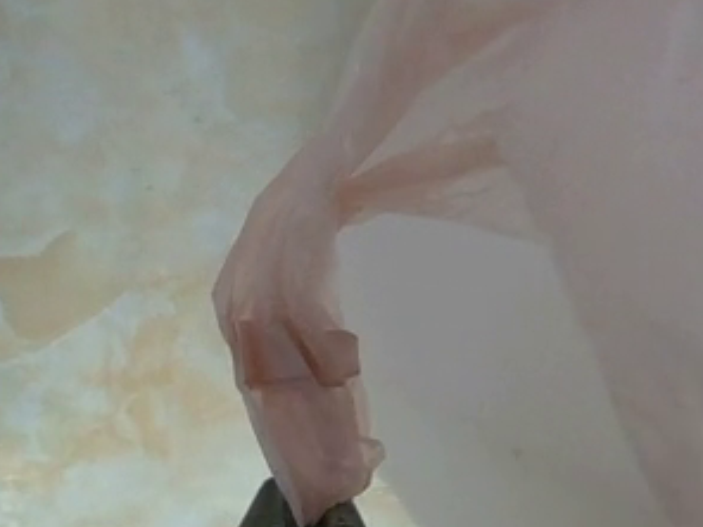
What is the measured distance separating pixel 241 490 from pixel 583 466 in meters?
0.106

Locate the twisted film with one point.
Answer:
(302, 369)

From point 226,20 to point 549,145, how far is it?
0.330 ft

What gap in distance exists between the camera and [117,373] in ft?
0.988

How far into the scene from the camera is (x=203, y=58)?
30.0 cm

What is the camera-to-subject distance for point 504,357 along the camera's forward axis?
31.4 centimetres

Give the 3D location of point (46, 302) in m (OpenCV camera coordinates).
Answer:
(-0.088, 0.012, 0.292)

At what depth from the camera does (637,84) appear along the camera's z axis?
31.7 cm

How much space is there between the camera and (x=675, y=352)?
31.0cm

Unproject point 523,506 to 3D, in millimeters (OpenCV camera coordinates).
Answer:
(54, 77, 319)

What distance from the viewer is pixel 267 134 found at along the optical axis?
1.010ft

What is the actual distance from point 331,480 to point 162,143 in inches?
7.23

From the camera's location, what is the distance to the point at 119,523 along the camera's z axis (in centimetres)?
30.7

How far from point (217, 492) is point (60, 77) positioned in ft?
0.435

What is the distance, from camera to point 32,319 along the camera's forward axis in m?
0.291
